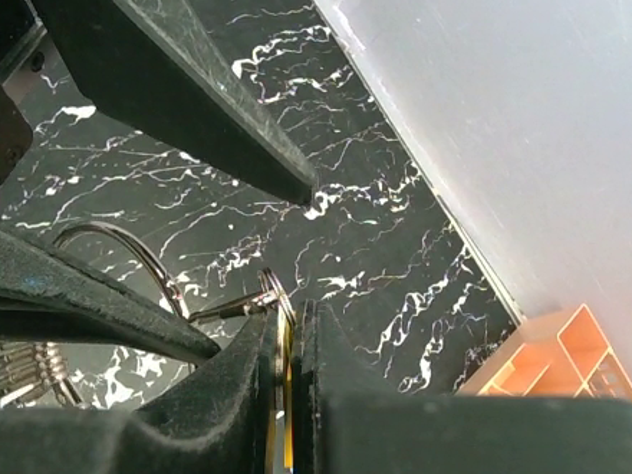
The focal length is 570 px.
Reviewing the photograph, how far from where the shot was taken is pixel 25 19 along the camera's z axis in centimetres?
14.8

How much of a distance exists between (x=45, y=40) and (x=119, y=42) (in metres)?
0.04

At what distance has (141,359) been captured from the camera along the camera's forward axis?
0.46 m

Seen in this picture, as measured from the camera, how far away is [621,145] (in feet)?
1.96

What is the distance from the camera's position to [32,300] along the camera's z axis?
0.11 meters

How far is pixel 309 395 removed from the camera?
0.09 metres

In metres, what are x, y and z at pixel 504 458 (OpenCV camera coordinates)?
(0.011, 0.013, 0.032)

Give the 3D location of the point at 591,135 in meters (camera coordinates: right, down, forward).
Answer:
(0.301, -0.111, 0.614)

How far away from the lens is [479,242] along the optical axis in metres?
0.74

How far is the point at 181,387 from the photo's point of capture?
0.09 metres

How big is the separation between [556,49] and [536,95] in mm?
53

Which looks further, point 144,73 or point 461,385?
point 461,385

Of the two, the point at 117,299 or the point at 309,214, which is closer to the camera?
the point at 117,299

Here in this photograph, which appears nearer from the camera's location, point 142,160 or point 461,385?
point 142,160

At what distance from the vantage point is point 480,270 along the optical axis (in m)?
0.73

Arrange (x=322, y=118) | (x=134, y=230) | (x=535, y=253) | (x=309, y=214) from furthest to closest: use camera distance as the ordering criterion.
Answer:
(x=535, y=253), (x=322, y=118), (x=309, y=214), (x=134, y=230)

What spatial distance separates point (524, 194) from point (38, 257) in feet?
2.17

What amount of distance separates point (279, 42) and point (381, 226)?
24.9 centimetres

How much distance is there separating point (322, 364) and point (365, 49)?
70.3 cm

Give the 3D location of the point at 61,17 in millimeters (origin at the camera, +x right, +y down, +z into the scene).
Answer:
(-59, -50, 130)

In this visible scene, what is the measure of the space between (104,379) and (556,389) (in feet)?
1.57

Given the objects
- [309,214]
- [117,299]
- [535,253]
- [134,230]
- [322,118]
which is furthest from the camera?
[535,253]

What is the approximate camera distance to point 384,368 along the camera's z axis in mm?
591
